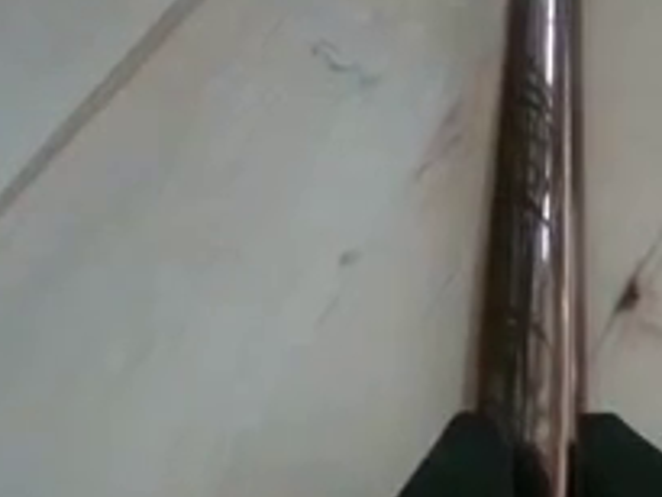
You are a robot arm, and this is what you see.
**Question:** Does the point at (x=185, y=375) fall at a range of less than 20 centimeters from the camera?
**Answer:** yes

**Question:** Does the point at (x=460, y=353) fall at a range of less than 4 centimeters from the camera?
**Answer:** no

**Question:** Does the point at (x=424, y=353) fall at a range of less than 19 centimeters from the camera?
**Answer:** yes

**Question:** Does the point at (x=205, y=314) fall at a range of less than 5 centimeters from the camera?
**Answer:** no

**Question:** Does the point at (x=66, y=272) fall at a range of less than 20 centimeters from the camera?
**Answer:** yes

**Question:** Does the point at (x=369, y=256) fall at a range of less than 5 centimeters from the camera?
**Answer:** no

